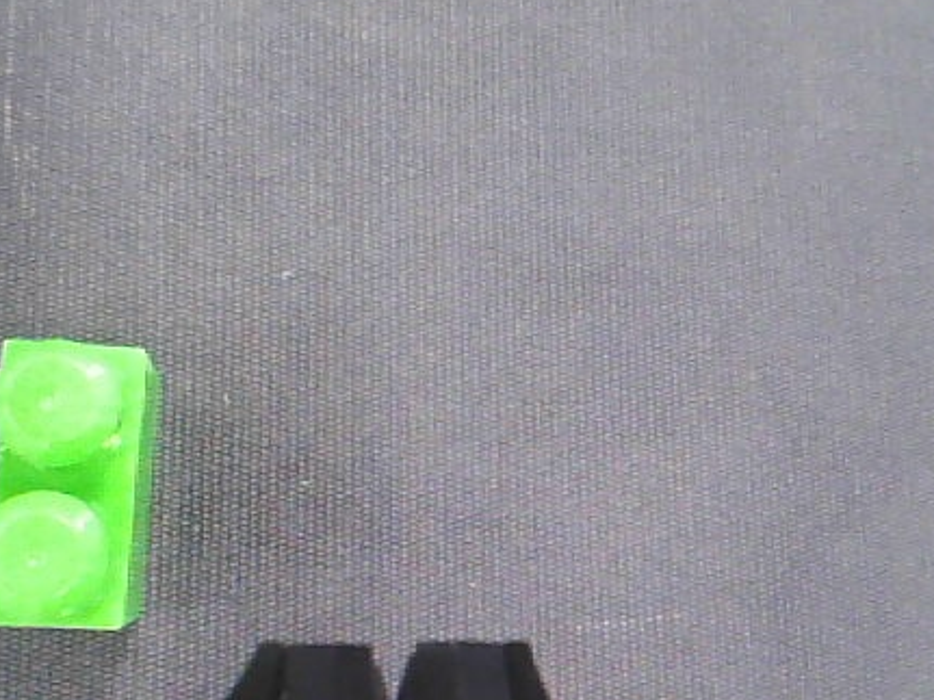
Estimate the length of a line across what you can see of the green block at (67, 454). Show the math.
Physical size ≈ 5.8 cm
Endpoints: (54, 624), (77, 343)
Size in pixels = √((77 - 54)² + (624 - 343)²) = 282 px
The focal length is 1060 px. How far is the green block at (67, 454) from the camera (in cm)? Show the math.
Distance from the camera = focal length × physical size / size in pixels = 1060 × 5.8 / 282 = 21.8 cm
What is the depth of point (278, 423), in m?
0.268
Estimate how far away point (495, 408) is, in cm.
27.5
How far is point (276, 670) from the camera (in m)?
0.103
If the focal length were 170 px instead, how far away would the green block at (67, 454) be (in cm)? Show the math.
Distance from the camera = focal length × physical size / size in pixels = 170 × 5.8 / 282 = 3.5 cm
